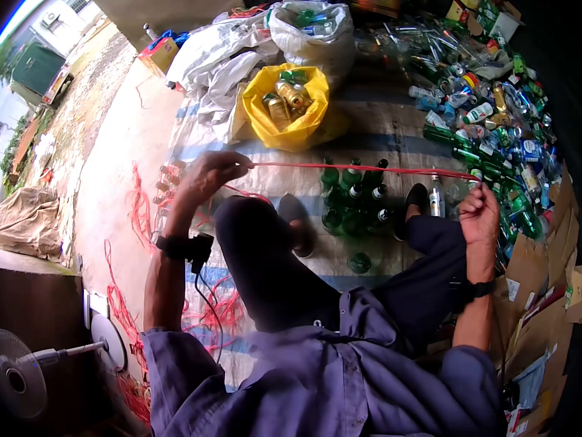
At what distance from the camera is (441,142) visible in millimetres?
871

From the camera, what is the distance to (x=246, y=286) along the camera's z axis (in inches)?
17.48

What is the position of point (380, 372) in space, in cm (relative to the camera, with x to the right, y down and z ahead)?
(12.6, 21.6, 24.3)

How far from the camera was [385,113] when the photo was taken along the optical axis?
3.005 feet

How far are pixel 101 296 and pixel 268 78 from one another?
1.579 m

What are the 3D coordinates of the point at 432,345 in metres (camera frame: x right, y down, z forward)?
(0.505, 0.453, 0.589)

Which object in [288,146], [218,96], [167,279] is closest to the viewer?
[167,279]

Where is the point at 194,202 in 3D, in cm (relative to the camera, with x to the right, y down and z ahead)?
(-15.3, -2.5, 33.4)

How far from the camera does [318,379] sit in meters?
0.236

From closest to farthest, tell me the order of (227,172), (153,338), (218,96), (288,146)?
1. (153,338)
2. (227,172)
3. (288,146)
4. (218,96)

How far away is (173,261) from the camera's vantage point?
0.319m

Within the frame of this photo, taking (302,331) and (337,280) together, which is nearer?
(302,331)

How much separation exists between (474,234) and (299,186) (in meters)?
0.704

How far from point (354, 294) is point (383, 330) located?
10.7 cm

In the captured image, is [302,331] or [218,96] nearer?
[302,331]

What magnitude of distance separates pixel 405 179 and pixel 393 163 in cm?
8.4

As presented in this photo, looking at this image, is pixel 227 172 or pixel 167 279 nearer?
pixel 167 279

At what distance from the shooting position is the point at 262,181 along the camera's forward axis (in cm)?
94.6

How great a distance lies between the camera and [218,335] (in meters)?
0.826

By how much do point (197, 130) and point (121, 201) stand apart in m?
0.657

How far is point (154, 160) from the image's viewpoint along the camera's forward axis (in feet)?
3.638

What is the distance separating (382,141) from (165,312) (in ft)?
3.259

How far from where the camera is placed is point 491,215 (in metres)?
0.270
